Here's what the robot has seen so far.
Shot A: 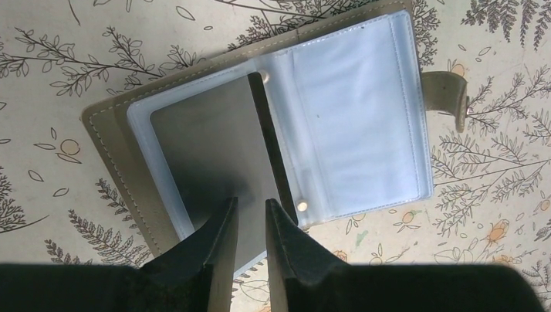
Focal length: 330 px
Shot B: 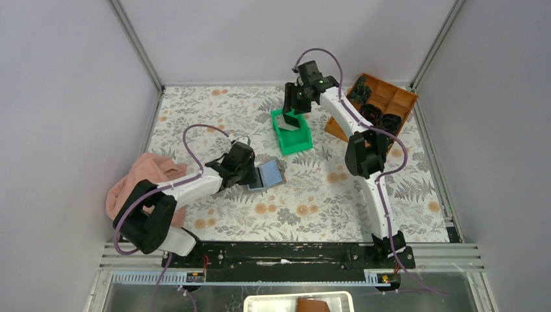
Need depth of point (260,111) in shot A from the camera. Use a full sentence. Point (260,111) in shot A has a depth from the camera of 14.9 cm.
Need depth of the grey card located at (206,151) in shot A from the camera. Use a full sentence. The camera sees the grey card located at (206,151) in shot A at a depth of 12.9 cm.
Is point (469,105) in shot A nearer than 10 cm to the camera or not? no
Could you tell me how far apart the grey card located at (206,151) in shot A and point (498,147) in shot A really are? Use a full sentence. The straight-line distance between the grey card located at (206,151) in shot A and point (498,147) in shot A is 20.6 cm.
